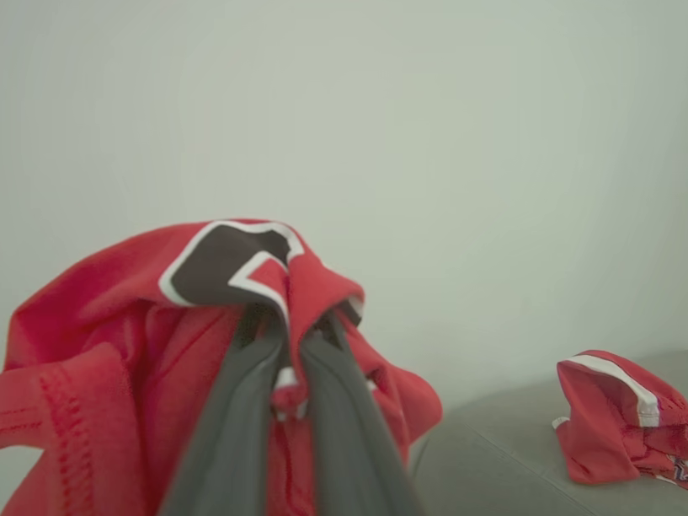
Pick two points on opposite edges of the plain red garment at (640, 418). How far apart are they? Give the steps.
Real size: about 12.8 cm
Endpoints: (636, 477), (645, 370)
Size in the image = sqrt((645 - 636)^2 + (477 - 370)^2) = 107 px
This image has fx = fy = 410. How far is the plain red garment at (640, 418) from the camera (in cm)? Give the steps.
Depth = focal length * real size / size in the image = 410 * 12.8 / 107 = 49.0 cm
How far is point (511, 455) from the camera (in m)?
0.554
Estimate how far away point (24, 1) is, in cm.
37.8
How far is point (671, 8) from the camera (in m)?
0.840
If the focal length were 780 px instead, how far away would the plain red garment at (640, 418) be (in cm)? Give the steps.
Depth = focal length * real size / size in the image = 780 * 12.8 / 107 = 93.3 cm
